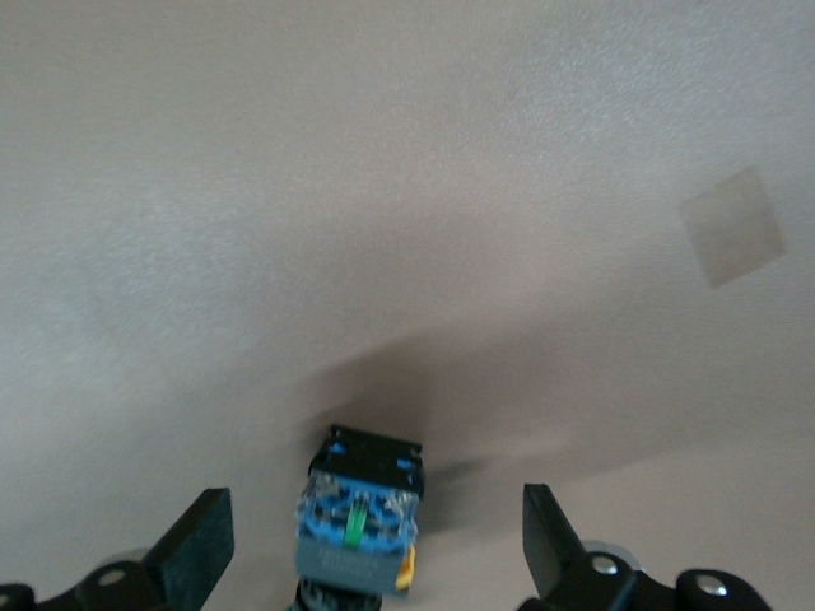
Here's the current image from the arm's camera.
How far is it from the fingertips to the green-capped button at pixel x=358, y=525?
0.7 inches
